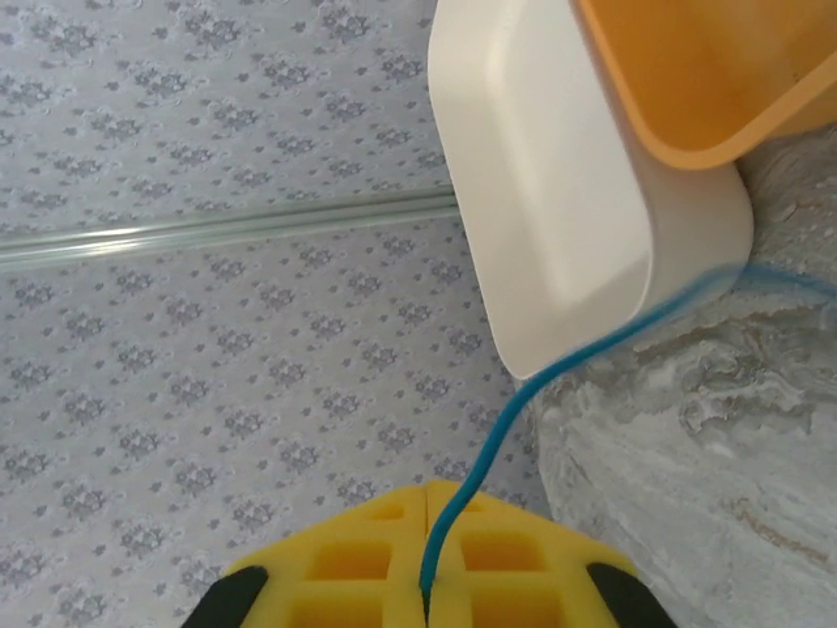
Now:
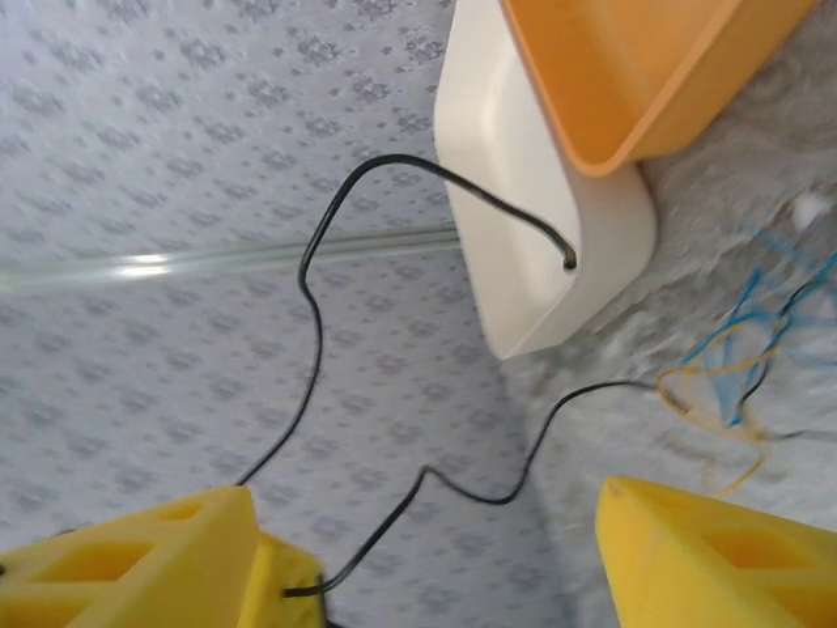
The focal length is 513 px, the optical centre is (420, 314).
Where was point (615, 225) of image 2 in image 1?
[701, 237]
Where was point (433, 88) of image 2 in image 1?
[426, 22]
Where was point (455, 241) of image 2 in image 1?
[452, 208]
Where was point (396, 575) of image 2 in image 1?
hidden
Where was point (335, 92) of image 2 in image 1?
[300, 27]
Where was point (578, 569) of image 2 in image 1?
hidden
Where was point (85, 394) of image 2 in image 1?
[21, 401]
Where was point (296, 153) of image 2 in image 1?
[256, 108]
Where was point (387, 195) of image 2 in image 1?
[371, 156]
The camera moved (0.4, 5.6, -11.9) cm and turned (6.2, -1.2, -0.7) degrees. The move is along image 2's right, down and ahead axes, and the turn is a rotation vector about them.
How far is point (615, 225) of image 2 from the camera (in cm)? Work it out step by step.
Same point in image 1: (701, 237)
Lens distortion: small
Corrected for the turn = (701, 237) rotated by (-6.2, 1.2, 0.7) degrees = (713, 296)
Disparity in x = 713 − 615 = 98 px
Pixels from centre = 713 − 420 = 293 px
Depth = (focal length × move right − pixels from centre × move ahead) ÷ disparity = (513 × 0.4 − 293 × (-11.9)) ÷ 98 = (205.2 − (-3486.7)) ÷ 98 = 3691.9 ÷ 98 = 37.7 cm
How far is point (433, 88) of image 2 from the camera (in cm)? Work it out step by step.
Same point in image 1: (426, 22)
Lens distortion: small
Corrected for the turn = (426, 22) rotated by (-6.2, 1.2, 0.7) degrees = (439, 92)
Disparity in x = 439 − 433 = 6 px, too small to triangulate
Depth by eye ≈ 68.4 cm
